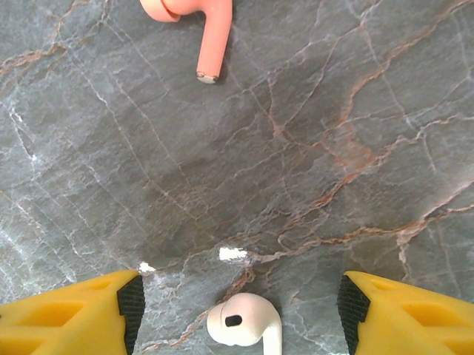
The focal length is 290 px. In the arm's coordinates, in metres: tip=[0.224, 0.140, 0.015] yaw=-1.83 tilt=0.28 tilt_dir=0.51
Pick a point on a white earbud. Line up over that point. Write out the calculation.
White earbud: at (241, 322)
Where the gripper would land: (241, 283)
Error right in the picture ~ 0.002 m
Error up in the picture ~ -0.007 m
Picture right, in the arm's axes = (cos(yaw), sin(yaw)) = (cos(-1.83), sin(-1.83)) = (-0.256, -0.967)
Picture up, in the arm's axes = (-sin(yaw), cos(yaw)) = (0.967, -0.256)
Move = error right * picture right + error up * picture up = 0.002 * (-0.256, -0.967) + (-0.007) * (0.967, -0.256) = (-0.007, 0.000) m
New position = tip + move = (0.224, 0.140) + (-0.007, 0.000) = (0.217, 0.140) m
Length of the move = sqrt((-0.007)**2 + 0.000**2) = 0.007 m
Already lined up (within 0.02 m)? 0.007 < 0.02, so yes
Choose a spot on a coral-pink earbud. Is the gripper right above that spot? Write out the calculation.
Coral-pink earbud: at (215, 37)
Where the gripper would land: (241, 283)
Error right in the picture ~ -0.005 m
Error up in the picture ~ 0.073 m
Picture right, in the arm's axes = (cos(yaw), sin(yaw)) = (cos(-1.83), sin(-1.83)) = (-0.256, -0.967)
Picture up, in the arm's axes = (-sin(yaw), cos(yaw)) = (0.967, -0.256)
Move = error right * picture right + error up * picture up = -0.005 * (-0.256, -0.967) + 0.073 * (0.967, -0.256) = (0.072, -0.014) m
New position = tip + move = (0.224, 0.140) + (0.072, -0.014) = (0.296, 0.126) m
Length of the move = sqrt(0.072**2 + (-0.014)**2) = 0.073 m
Lined up (within 0.02 m)? 0.073 >= 0.02, so no
